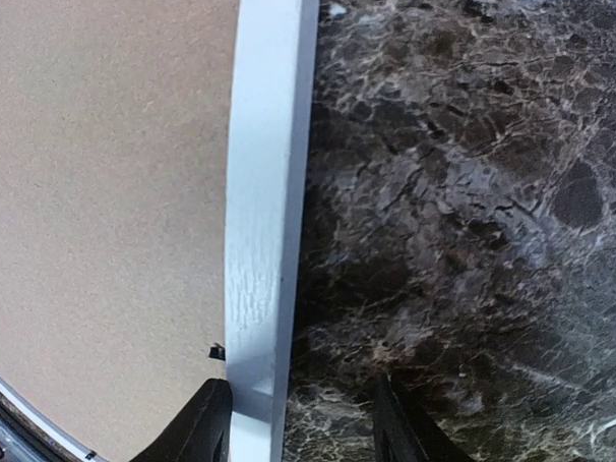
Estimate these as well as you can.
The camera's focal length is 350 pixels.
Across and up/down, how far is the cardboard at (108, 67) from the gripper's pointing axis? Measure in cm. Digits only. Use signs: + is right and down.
(-6.7, -9.1)

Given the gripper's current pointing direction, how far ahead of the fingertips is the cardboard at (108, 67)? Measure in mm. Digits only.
50

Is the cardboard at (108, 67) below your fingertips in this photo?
no

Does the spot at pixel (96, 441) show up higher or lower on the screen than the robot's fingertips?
lower

